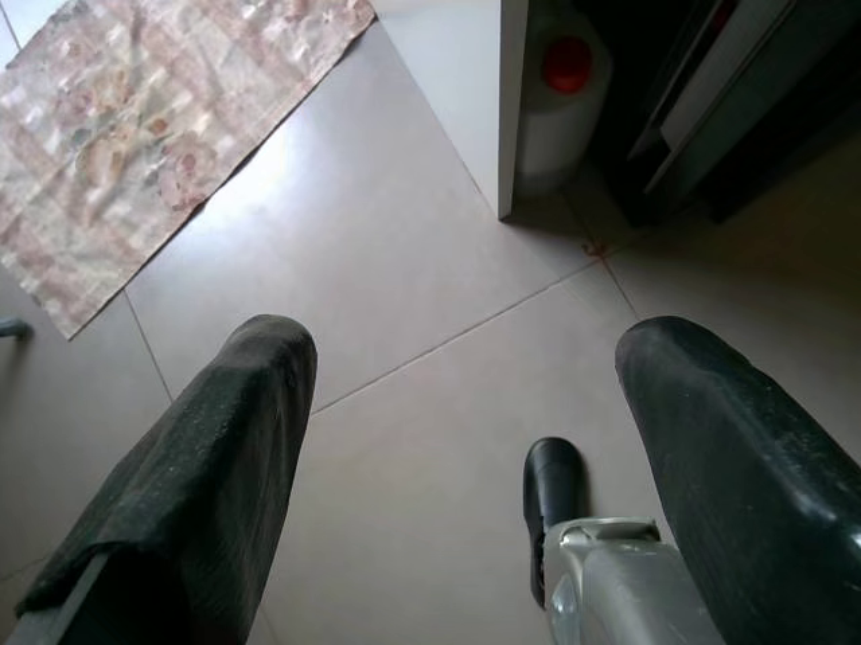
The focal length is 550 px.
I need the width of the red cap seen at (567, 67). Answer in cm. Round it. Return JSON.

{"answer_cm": 4}

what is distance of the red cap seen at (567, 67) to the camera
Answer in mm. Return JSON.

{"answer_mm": 442}

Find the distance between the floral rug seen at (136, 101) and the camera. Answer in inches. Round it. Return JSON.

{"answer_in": 31}

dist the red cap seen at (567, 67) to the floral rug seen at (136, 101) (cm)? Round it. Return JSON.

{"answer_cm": 64}

